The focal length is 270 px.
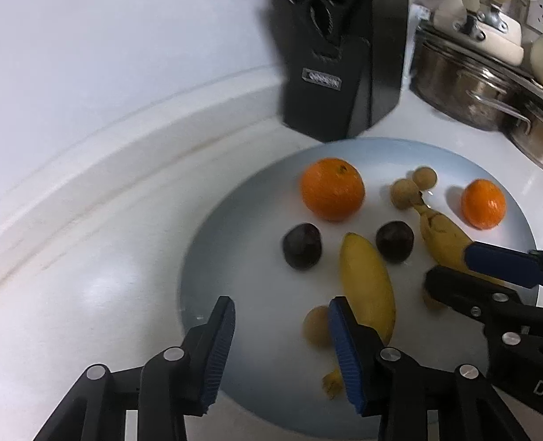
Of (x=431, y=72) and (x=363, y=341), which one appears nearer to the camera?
(x=363, y=341)

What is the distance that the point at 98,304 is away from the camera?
161mm

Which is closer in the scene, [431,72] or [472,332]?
[472,332]

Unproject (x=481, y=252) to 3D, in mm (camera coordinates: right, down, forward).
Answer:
(122, 17, 124)

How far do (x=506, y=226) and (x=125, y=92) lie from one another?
0.373 m

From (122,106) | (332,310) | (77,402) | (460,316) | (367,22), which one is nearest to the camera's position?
(77,402)

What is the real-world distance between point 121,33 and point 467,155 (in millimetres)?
407

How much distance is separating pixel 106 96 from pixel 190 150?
10.8cm

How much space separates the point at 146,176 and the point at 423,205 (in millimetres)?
250

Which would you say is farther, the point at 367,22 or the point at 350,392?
the point at 367,22

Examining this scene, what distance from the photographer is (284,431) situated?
11.2 cm

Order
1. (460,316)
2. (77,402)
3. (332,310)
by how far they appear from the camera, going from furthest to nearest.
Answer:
(460,316) → (332,310) → (77,402)

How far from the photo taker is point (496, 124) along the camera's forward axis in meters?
0.332

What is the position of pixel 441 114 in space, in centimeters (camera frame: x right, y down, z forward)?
(28.0, -18.1, 36.4)

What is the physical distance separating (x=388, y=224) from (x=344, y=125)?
0.418 feet

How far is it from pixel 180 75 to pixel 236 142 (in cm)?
9.6

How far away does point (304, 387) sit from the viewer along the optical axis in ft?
0.397

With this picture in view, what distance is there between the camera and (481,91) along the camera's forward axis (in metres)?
0.292

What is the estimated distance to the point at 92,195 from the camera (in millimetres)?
216

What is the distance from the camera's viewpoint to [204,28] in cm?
20.5

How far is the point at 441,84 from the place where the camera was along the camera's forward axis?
0.341m

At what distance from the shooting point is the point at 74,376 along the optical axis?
0.123m

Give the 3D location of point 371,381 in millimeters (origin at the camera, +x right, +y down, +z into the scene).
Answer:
(30, 48, 67)
